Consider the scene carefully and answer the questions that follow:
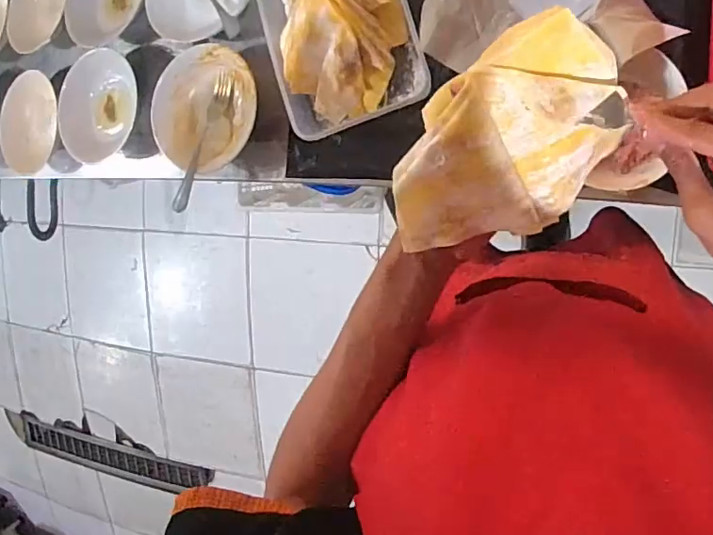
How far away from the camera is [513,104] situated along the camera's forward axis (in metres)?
0.347

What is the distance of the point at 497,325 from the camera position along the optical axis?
16.30 inches

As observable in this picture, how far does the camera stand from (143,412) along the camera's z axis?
199.0 cm

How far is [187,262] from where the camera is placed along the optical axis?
1864 millimetres

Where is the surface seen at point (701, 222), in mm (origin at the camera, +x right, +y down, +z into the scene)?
(208, -28, 307)

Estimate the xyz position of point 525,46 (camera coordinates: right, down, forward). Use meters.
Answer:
(0.100, -0.140, 0.335)

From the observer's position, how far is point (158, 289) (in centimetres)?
190.0

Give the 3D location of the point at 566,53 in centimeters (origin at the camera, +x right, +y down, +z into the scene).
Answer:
(12.6, -13.5, 32.8)

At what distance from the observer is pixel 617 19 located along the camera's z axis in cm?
52.8

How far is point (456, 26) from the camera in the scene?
24.07 inches

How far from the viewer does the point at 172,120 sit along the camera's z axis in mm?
738

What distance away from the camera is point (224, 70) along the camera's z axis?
70.9 centimetres
